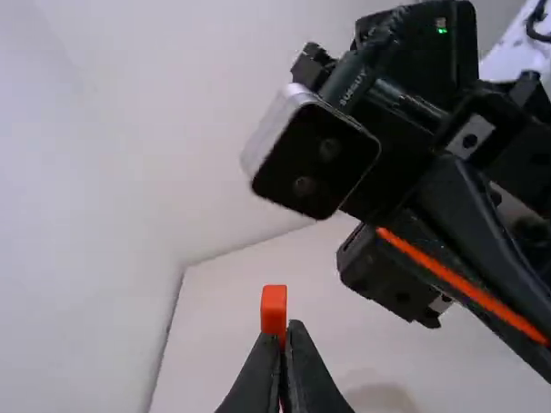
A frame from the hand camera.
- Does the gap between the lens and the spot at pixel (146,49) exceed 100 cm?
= No
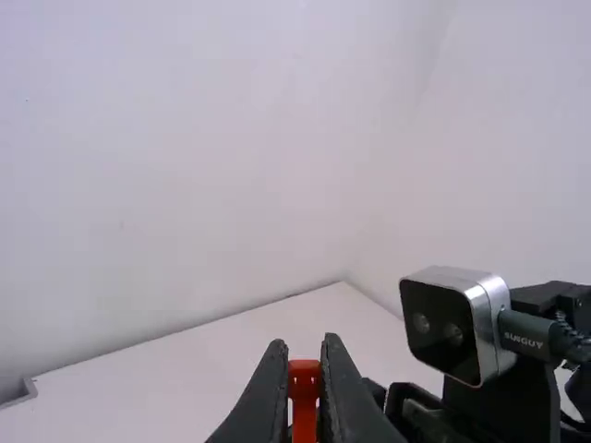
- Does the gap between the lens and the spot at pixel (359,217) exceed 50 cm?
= Yes
